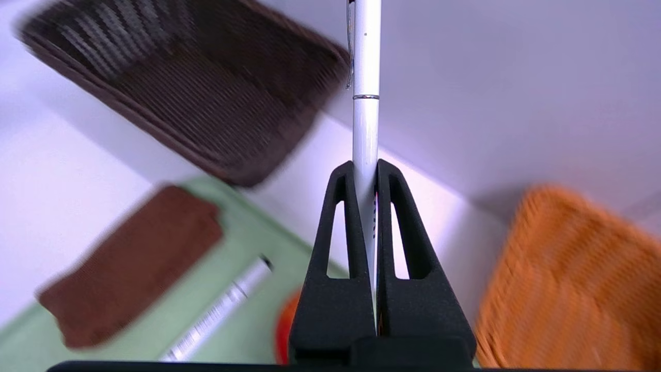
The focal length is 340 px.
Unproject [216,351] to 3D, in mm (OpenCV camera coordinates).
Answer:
(-101, 139, 289)

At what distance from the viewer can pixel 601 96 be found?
261 millimetres

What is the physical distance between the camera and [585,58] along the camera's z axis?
251 mm

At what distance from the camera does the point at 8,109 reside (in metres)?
0.397

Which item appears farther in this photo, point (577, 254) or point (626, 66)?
point (577, 254)

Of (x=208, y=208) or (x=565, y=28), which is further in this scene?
(x=208, y=208)

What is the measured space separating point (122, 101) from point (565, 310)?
1.570ft

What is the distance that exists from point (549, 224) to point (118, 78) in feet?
1.737

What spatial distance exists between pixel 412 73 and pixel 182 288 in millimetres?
310

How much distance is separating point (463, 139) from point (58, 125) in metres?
0.467

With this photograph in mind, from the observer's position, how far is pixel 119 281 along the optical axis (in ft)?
0.983

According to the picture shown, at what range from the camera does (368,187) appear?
0.441 feet

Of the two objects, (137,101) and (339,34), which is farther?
(137,101)

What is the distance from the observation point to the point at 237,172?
27.5cm

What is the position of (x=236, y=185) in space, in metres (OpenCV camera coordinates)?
(-0.082, -0.004, 0.284)

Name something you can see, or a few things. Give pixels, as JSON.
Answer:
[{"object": "pen", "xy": [366, 78]}]

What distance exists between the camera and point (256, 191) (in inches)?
15.02

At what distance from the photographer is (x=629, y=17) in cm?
22.1
